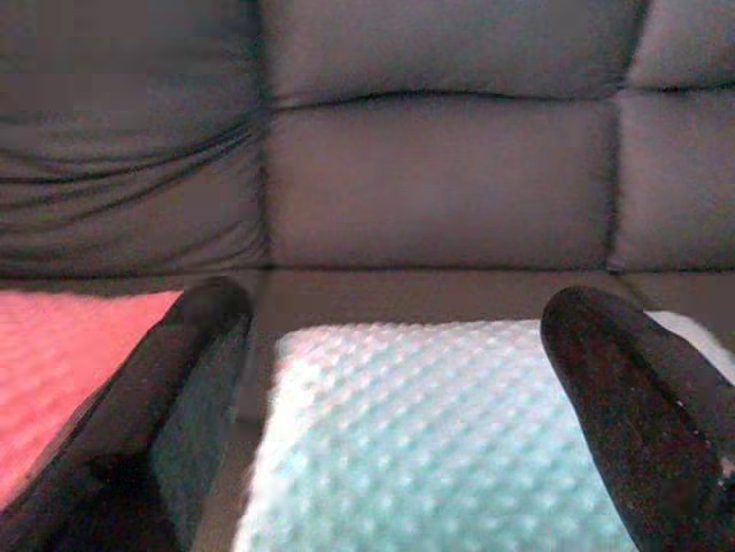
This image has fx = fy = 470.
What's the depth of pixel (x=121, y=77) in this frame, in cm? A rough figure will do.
Maybe 58 cm.
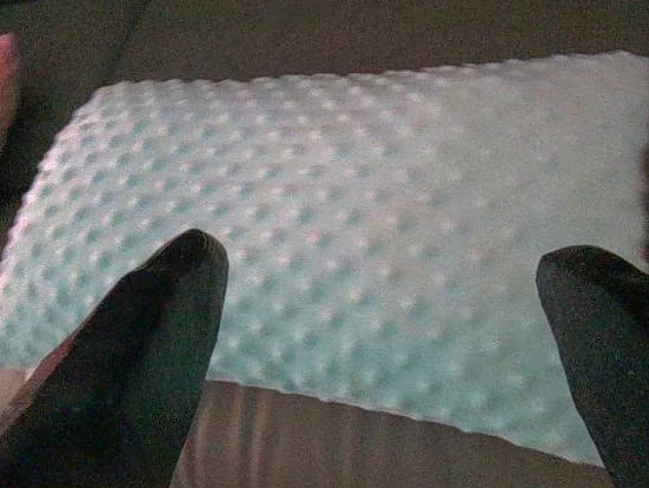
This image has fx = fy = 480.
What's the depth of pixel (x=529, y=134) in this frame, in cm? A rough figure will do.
Maybe 24 cm.
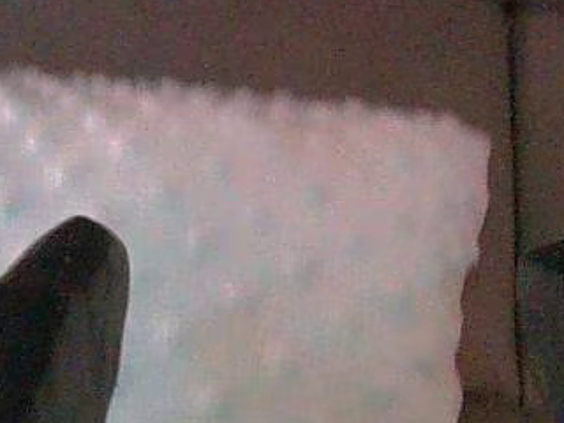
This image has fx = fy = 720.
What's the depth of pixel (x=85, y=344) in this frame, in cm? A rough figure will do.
Maybe 8 cm.
